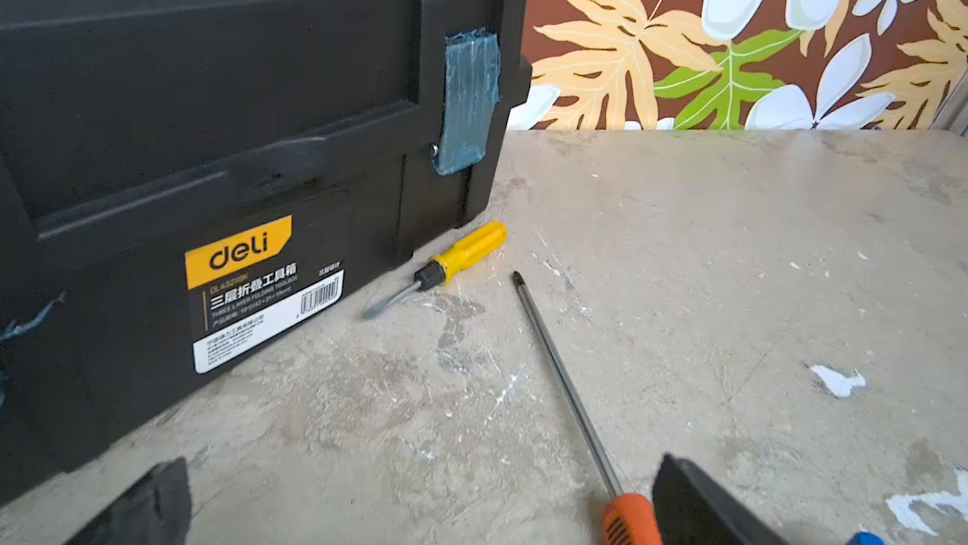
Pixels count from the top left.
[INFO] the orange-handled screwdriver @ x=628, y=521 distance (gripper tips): 5 inches
